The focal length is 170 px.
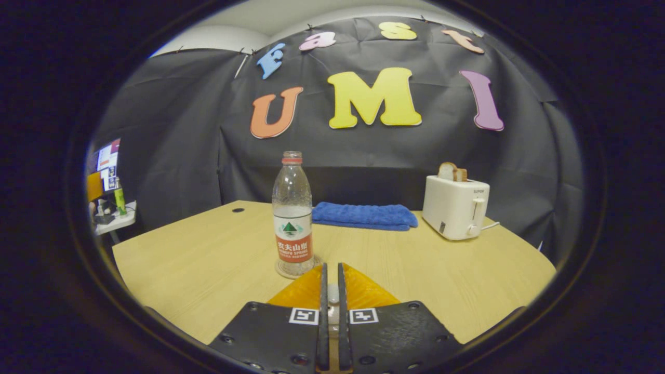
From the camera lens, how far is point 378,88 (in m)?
0.524

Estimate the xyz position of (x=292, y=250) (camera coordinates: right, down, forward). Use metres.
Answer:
(-0.059, 0.084, 0.255)

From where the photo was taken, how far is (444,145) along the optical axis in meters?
0.496

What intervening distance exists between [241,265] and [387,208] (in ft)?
1.747

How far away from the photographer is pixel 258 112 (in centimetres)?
73.1

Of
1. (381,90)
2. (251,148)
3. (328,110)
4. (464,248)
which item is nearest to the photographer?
(464,248)

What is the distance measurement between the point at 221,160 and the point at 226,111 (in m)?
0.333

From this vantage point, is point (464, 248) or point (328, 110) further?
point (328, 110)

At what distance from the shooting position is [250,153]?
0.792 metres

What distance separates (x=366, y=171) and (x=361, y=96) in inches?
14.20

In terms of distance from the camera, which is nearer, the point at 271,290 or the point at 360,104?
the point at 271,290

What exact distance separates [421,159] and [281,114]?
0.673 m

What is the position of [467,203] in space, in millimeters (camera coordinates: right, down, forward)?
(339, 1, 322)

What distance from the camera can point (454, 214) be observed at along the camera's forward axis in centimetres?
35.0

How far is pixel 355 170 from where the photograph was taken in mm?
667

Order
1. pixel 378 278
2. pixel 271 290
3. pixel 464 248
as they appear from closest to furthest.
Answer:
1. pixel 271 290
2. pixel 378 278
3. pixel 464 248

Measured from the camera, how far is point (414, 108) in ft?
1.628

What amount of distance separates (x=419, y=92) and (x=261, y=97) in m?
0.772

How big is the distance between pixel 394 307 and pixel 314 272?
71 mm

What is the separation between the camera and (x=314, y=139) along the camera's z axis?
696 millimetres

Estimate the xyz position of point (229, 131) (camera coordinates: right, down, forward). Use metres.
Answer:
(-0.547, -0.446, 0.743)

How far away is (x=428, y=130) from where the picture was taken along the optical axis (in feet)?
1.647

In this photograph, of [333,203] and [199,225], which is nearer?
[199,225]
